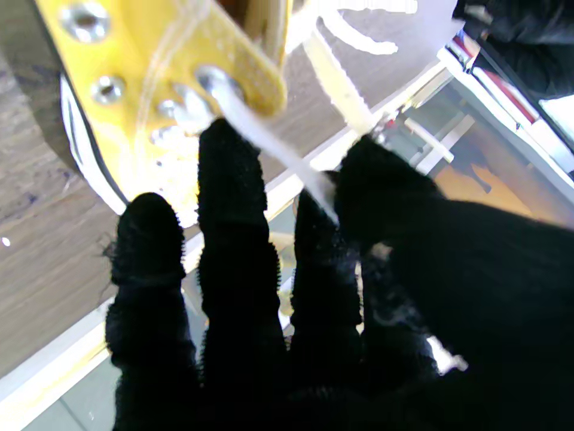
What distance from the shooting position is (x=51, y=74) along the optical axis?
0.106 m

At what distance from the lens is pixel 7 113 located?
0.104 metres

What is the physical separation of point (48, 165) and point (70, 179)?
0.019 meters

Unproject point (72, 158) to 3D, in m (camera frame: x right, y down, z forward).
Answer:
(-0.095, -0.025, 0.144)

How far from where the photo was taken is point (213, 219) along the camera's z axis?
0.316 ft

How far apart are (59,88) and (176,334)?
9.2 cm

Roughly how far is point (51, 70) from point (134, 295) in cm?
7.7

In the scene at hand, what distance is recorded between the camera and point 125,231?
0.096 m

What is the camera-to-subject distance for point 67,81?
0.112 m

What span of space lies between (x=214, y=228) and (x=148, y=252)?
0.80 inches

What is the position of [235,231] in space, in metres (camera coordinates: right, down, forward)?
(-0.015, 0.005, 0.095)

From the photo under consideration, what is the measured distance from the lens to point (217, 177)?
0.323ft

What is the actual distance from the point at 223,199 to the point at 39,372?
39.5cm

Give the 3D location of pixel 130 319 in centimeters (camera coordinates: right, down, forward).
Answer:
(-4.7, 3.1, 9.7)

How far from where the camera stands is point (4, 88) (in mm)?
97

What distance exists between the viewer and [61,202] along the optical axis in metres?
0.165

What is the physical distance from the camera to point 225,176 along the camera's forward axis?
0.098 meters
